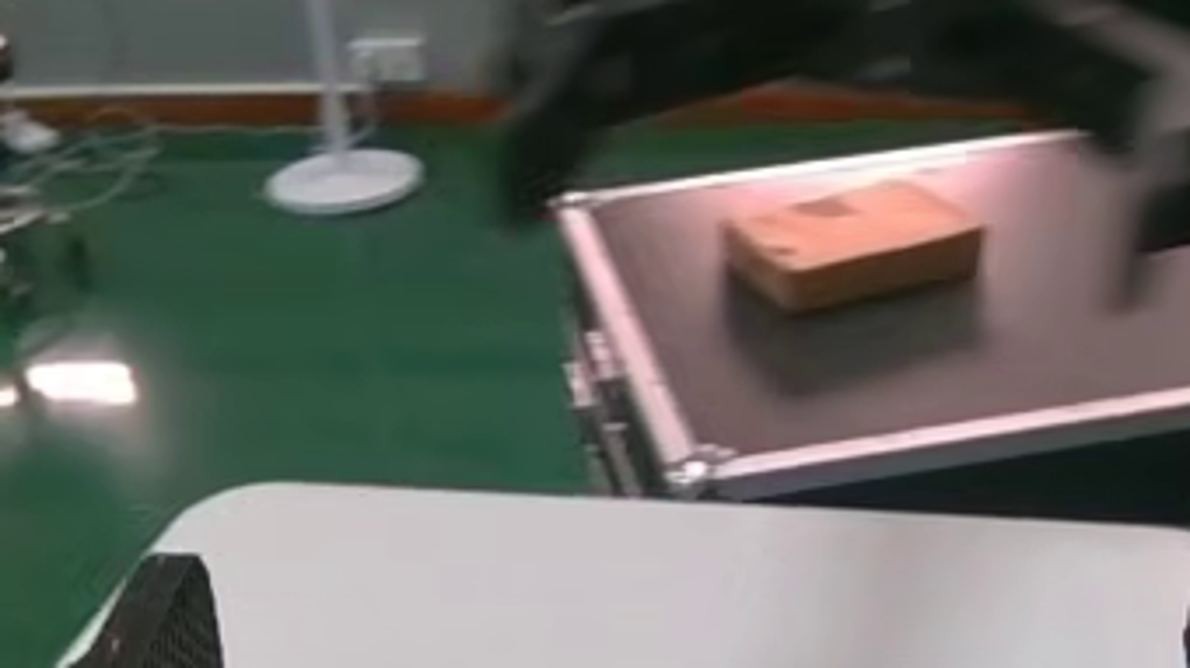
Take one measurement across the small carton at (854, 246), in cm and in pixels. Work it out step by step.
Actual size ≈ 26.0 cm
Opposite edges: (735, 274), (974, 219)
Size in pixels = √((974 − 735)² + (274 − 219)²) = 245 px
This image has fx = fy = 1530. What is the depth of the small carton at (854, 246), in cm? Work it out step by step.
Distance = focal length × actual size / size in pixels = 1530 × 26.0 / 245 = 162.4 cm
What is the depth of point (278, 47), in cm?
329.0
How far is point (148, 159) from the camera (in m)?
3.249
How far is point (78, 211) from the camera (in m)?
3.007
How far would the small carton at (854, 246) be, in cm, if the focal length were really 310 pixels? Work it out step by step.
Distance = focal length × actual size / size in pixels = 310 × 26.0 / 245 = 32.9 cm
